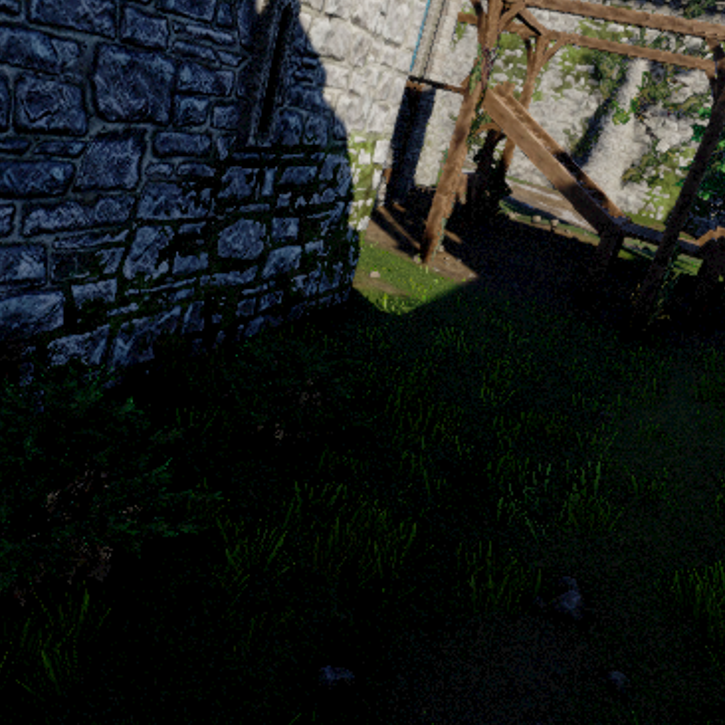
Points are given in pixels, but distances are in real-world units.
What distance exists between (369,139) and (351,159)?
0.66 metres

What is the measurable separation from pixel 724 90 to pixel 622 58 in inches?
1144

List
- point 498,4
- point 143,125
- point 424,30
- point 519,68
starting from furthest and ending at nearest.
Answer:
point 519,68 > point 424,30 > point 498,4 > point 143,125

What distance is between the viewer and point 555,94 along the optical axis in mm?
41268

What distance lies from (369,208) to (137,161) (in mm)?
6654

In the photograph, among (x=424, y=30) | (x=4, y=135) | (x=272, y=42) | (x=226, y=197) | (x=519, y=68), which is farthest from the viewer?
(x=519, y=68)

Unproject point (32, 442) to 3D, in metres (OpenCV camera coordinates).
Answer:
(-2.77, 0.63, 5.38)

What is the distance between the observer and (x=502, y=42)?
41.8 metres

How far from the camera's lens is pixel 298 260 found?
1139cm

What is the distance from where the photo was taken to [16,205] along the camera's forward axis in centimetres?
605

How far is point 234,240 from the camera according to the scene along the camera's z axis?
31.0ft

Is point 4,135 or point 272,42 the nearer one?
point 4,135

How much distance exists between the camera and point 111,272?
7567mm

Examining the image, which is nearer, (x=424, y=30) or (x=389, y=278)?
(x=389, y=278)

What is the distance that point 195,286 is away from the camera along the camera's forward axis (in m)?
9.11

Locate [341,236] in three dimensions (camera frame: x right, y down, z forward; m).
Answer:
(-0.44, -2.59, 12.51)

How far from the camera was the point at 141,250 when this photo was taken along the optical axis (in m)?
7.84

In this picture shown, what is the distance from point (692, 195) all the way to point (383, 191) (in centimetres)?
1045

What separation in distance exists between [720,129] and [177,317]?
13432 millimetres

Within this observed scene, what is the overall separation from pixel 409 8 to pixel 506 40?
35770 mm

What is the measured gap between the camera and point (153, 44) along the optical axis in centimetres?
653

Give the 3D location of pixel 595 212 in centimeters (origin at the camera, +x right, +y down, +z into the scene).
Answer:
(658, -433, 1773)

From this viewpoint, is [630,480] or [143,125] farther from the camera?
[630,480]
